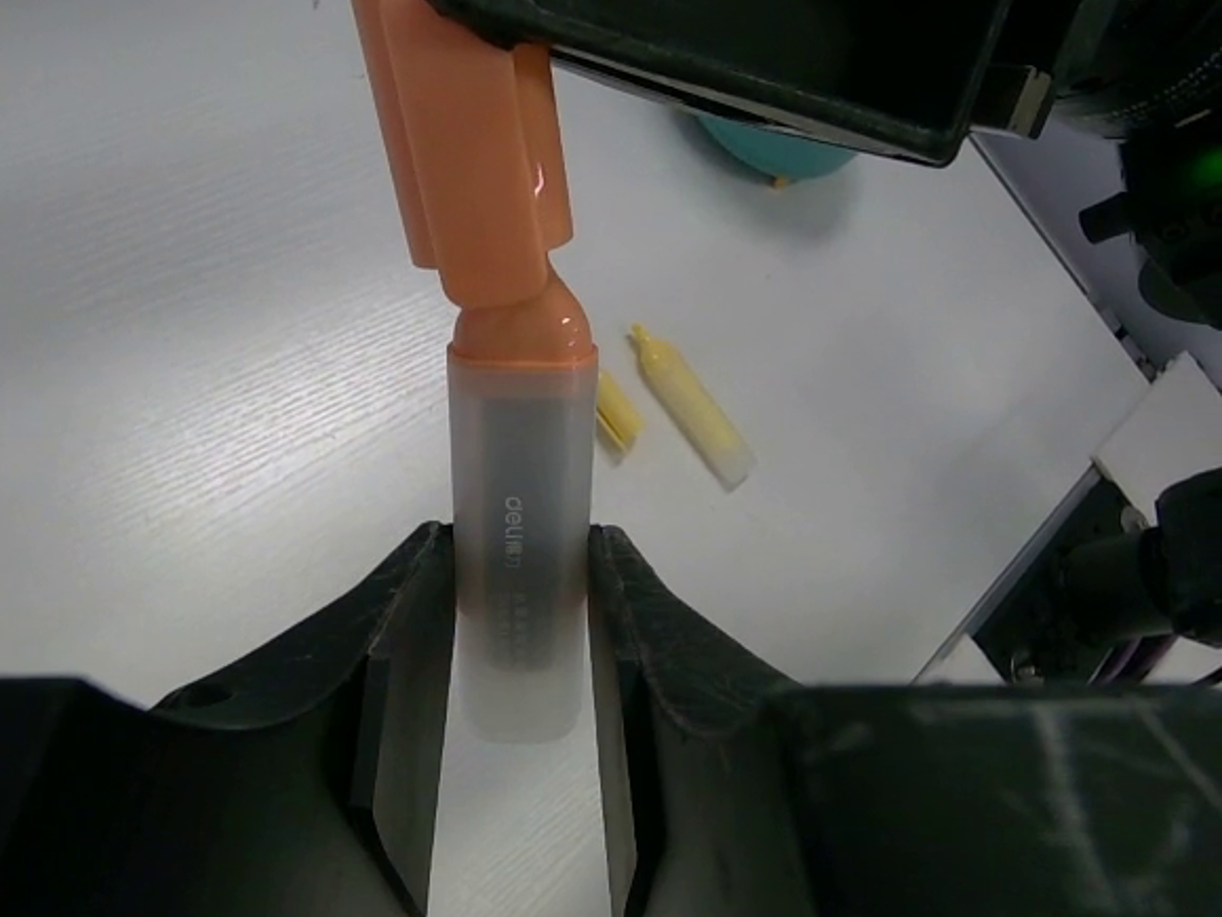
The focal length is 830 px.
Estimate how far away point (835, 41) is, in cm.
11.0
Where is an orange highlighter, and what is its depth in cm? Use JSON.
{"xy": [466, 106], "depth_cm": 10.0}
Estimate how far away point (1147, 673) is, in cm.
54.3
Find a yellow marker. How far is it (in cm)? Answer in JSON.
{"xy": [666, 374], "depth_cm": 45.4}
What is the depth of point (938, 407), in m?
0.545
